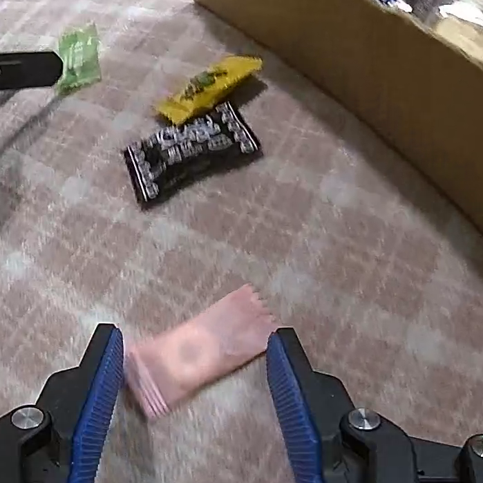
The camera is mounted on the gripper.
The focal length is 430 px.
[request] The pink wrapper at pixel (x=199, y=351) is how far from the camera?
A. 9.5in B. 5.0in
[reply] B
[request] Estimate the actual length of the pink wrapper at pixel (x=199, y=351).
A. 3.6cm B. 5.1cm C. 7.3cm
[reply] B
